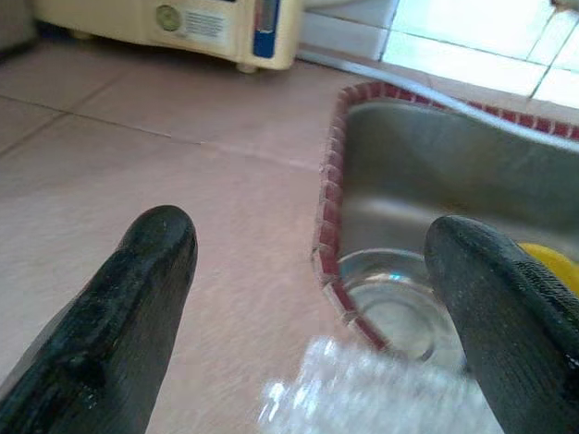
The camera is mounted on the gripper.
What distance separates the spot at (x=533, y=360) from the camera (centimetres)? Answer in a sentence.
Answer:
From the lens, the spot at (x=533, y=360) is about 6.3 centimetres away.
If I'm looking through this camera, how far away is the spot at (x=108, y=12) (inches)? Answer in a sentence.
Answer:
Relative to the camera, the spot at (x=108, y=12) sits at a depth of 11.8 inches.
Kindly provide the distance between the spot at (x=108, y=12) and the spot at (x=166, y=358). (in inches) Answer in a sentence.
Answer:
The segment joining the spot at (x=108, y=12) and the spot at (x=166, y=358) has a length of 12.5 inches.
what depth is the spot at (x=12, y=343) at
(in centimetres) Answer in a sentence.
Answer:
From the lens, the spot at (x=12, y=343) is about 13.9 centimetres away.
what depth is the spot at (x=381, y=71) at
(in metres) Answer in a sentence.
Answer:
Relative to the camera, the spot at (x=381, y=71) sits at a depth of 0.398 metres.
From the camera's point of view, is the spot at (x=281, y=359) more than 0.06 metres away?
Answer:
Yes.
